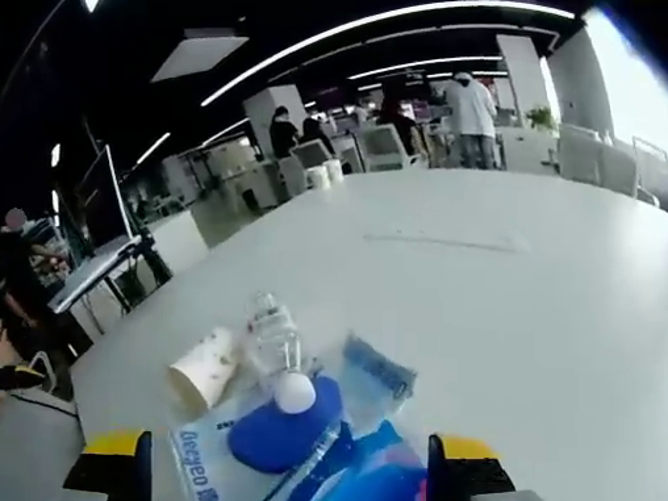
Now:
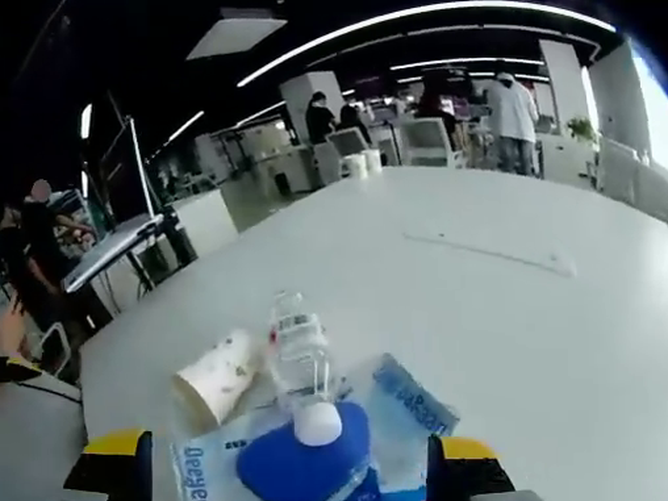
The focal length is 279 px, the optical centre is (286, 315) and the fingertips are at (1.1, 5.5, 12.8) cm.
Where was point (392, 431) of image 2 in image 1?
[363, 396]
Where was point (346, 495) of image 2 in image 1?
[326, 449]
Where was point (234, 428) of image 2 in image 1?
[224, 410]
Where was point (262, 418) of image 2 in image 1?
[247, 400]
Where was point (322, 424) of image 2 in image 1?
[298, 392]
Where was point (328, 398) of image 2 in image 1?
[301, 371]
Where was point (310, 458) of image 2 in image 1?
[291, 424]
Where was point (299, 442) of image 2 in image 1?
[280, 412]
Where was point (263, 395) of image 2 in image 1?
[247, 382]
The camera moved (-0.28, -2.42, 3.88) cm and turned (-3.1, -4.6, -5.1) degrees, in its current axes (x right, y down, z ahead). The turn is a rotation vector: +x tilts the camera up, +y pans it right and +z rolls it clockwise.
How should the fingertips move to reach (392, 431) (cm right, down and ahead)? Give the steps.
Match in image 1: (363, 396)
Lens distortion: too large to triangulate
Depth by eye ≈ 18.3 cm
Right of the camera ≈ 7.9 cm
Down from the camera ≈ 8.6 cm
From the fingertips = (right, down, depth) - fingertips = (7.9, 8.6, 18.3) - (1.1, 5.5, 12.8) = (6.8, 3.1, 5.5) cm
Between the fingers? no
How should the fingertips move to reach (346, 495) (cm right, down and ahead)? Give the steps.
Match in image 1: (326, 449)
Lens distortion: too large to triangulate
Depth by eye ≈ 14.8 cm
Right of the camera ≈ 3.8 cm
Down from the camera ≈ 11.5 cm
From the fingertips = (right, down, depth) - fingertips = (3.8, 11.5, 14.8) - (1.1, 5.5, 12.8) = (2.7, 6.0, 2.0) cm
Between the fingers? no
